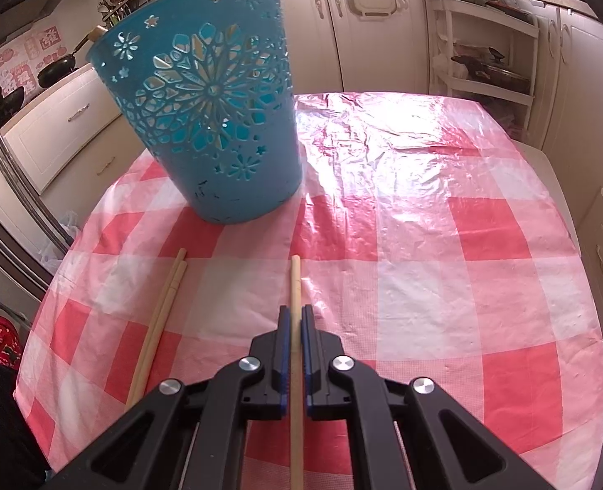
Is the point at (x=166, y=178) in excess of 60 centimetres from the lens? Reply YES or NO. NO
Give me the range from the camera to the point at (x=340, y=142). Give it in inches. The estimated depth of the point at (x=340, y=142) from the camera is 8.8 inches.
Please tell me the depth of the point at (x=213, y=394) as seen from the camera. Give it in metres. The point at (x=213, y=394) has a depth from the camera of 0.060 metres.
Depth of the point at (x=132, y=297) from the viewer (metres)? From where the picture was taken, the point at (x=132, y=297) is about 0.156 metres away.
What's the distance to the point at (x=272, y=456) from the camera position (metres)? Relative to the camera, the point at (x=272, y=456) sits at a depth of 0.083 metres.
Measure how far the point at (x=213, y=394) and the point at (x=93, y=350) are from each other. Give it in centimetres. distance from the point at (x=213, y=394) to the point at (x=93, y=350) is roughly 15.1 centimetres
